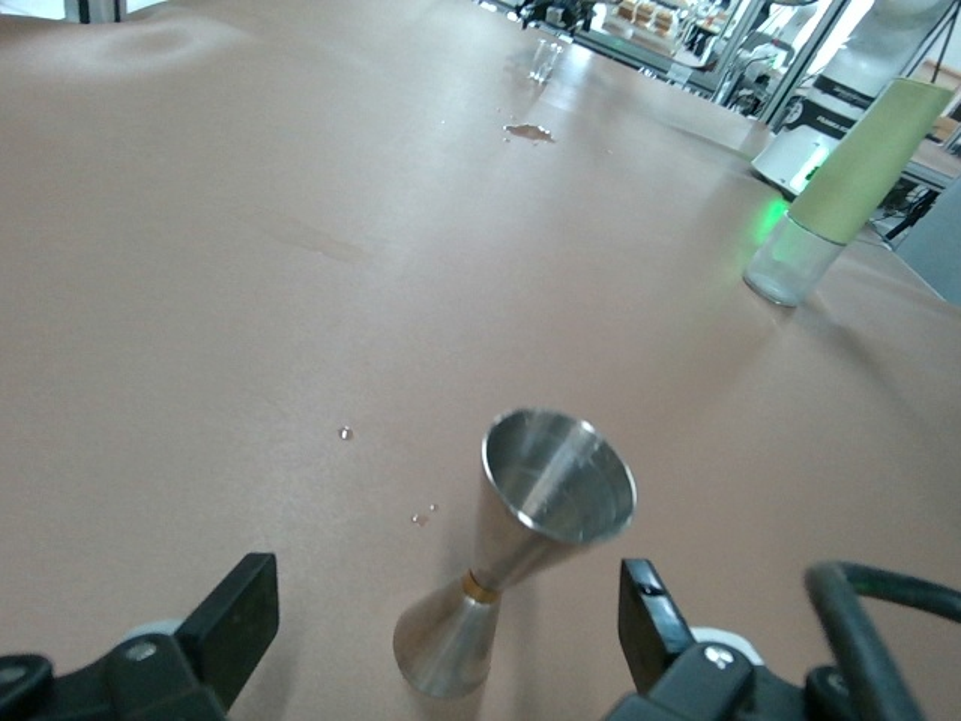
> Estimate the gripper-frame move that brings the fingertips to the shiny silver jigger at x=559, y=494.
0.034 metres right / 0.019 metres up / 0.025 metres forward
